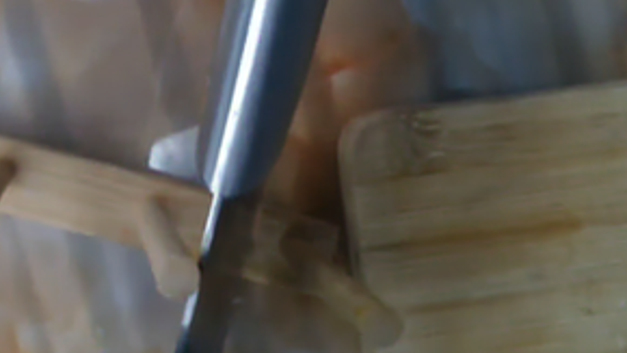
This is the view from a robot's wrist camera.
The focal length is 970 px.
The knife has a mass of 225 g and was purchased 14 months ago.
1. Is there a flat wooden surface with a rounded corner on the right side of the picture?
Yes, there is.
2. Please report the distance between the lens and the spot at pixel <174, 81>. Measure in cm. Round it. Say it as you would aloud.
Twenty-nine centimetres
3. Depth reading at the knife near <273, 35>? Measure in cm. Round it. Say it as you would aloud.
Twenty centimetres
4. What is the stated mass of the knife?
225 g
5. Give me the range from the camera to the spot at pixel <524, 191>. Measure in cm. Round it. Say it as you would aloud.
Thirty centimetres
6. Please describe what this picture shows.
A blurred close-up shows a knife with a metallic handle above a narrow wooden piece with peg-like parts, beside a light wooden board.
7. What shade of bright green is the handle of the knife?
It is silver-grey, not green.
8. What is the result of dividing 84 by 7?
Dividing 84 by 7 gives 12.
